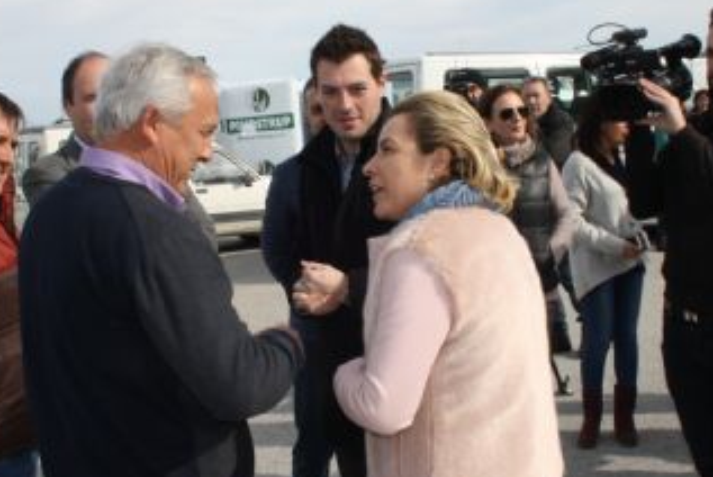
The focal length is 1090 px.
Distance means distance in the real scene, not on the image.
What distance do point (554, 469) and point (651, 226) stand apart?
855 centimetres

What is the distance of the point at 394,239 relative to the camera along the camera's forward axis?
2.22 meters

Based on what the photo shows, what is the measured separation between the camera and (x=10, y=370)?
2803 mm

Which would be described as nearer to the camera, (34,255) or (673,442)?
(34,255)

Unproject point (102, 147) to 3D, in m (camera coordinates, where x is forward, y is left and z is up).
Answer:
(2.13, 0.50, 0.18)

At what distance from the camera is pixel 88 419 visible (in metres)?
2.08

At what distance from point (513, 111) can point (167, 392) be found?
4.08m

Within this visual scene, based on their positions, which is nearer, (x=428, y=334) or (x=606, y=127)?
(x=428, y=334)

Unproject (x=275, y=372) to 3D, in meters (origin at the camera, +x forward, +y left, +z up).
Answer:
(2.12, 0.16, -0.26)

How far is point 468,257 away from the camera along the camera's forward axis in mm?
2165

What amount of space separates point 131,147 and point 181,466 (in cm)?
63

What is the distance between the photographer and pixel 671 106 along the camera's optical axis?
321cm

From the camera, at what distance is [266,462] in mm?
5571

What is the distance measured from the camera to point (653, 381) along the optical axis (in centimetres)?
681

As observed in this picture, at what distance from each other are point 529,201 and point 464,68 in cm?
1116

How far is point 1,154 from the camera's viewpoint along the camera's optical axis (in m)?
2.90

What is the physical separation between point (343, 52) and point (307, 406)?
4.29 feet

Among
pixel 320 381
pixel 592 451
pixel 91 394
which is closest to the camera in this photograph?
pixel 91 394

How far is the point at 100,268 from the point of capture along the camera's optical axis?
1.99 meters

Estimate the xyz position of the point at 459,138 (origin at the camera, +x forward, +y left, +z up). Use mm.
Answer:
(2350, -222, 215)

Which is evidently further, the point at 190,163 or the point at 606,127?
the point at 606,127

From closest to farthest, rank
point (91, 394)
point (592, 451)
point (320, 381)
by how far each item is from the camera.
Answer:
1. point (91, 394)
2. point (320, 381)
3. point (592, 451)

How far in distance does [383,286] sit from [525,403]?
380 millimetres
